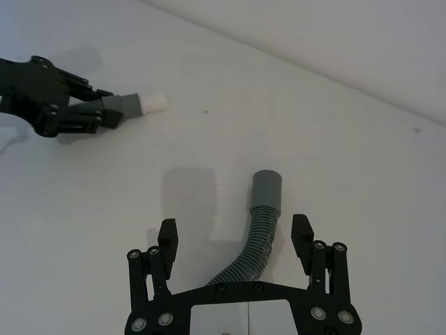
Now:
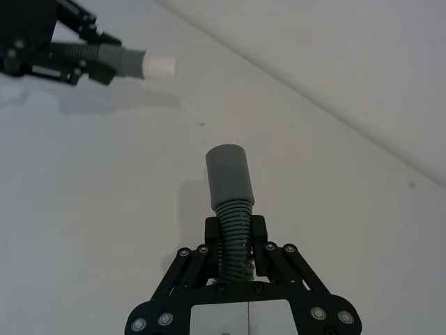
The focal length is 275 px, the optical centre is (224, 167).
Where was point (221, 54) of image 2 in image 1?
[205, 36]
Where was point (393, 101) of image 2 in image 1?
[387, 52]
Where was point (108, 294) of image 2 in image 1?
hidden
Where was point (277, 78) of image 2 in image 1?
[265, 51]
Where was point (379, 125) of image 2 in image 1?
[376, 79]
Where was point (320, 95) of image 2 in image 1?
[313, 60]
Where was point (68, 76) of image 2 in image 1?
moved
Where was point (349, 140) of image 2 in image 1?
[352, 100]
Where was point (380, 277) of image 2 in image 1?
[415, 224]
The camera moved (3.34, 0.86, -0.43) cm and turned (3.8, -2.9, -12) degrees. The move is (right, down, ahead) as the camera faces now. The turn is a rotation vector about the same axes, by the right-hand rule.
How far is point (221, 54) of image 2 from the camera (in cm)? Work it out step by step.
In image 1: (205, 36)
Lens distortion: small
With the camera's turn undone = (205, 36) rotated by (-3.8, 2.9, 12) degrees = (244, 58)
Disparity in x = 244 - 221 = 23 px
Pixels from centre = 244 - 224 = 20 px
Depth = (focal length × move right - pixels from centre × move ahead) / disparity = (275 × 3.34 - 20 × (-0.43)) / 23 = (918.5 - (-8.6)) / 23 = 927.1 / 23 = 40.3 cm
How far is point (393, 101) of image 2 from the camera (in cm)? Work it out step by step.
In image 1: (387, 52)
Lens distortion: small
With the camera's turn undone = (387, 52) rotated by (-3.8, 2.9, 12) degrees = (422, 107)
Disparity in x = 422 - 393 = 29 px
Pixels from centre = 422 - 224 = 198 px
Depth = (focal length × move right - pixels from centre × move ahead) / disparity = (275 × 3.34 - 198 × (-0.43)) / 29 = (918.5 - (-85.14)) / 29 = 1003.64 / 29 = 34.6 cm
